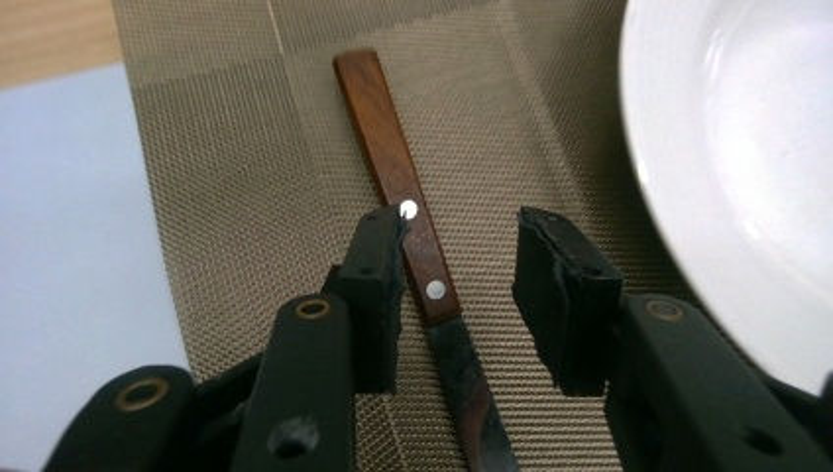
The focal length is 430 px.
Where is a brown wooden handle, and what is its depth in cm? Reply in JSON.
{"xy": [378, 126], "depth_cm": 14.5}
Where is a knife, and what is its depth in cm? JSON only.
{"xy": [482, 433], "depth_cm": 13.3}
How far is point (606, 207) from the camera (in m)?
0.153
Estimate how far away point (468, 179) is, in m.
0.152
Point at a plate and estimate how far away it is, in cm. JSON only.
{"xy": [727, 59], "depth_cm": 14.8}
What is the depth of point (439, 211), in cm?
15.0
